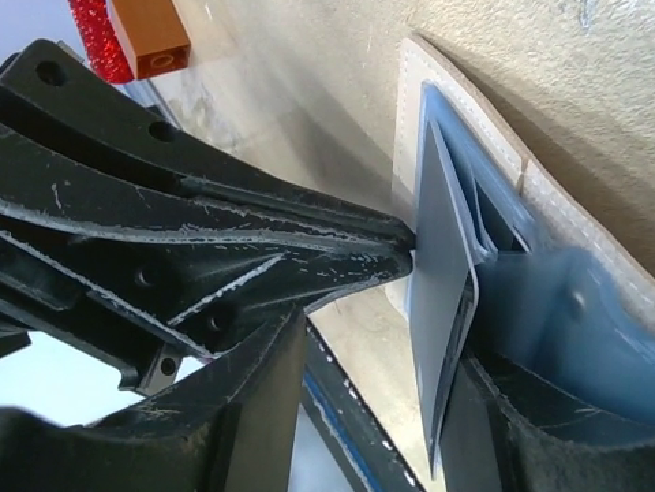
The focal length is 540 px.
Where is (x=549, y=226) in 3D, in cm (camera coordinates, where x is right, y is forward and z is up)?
(4.5, 10.6, 0.4)

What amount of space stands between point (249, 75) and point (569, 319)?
19.2 centimetres

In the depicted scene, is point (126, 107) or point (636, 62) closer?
point (636, 62)

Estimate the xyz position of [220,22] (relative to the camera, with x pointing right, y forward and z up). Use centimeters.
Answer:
(-5.0, 25.8, 10.5)

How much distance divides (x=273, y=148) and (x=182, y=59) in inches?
4.45

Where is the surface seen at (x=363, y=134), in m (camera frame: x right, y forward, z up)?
(0.012, 0.177, 0.037)

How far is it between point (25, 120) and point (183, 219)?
0.169 feet

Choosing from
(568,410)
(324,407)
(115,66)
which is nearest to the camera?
(568,410)

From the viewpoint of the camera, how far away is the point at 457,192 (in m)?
0.121

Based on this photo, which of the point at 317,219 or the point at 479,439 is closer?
the point at 479,439

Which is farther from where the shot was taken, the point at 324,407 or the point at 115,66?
the point at 115,66

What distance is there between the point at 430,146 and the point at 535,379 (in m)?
0.065

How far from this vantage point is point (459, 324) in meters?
0.115

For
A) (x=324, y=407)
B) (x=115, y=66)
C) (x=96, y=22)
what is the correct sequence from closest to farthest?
(x=324, y=407), (x=96, y=22), (x=115, y=66)

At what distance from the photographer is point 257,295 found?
0.178 meters

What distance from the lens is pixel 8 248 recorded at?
150 mm

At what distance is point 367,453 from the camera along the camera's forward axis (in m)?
0.315

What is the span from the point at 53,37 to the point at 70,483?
650 mm

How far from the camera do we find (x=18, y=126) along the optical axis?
0.153 meters

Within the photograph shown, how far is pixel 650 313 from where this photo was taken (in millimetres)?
92

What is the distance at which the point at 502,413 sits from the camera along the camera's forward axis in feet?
0.240

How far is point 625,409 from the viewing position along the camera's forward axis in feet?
0.314

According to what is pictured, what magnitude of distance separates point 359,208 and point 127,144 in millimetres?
68
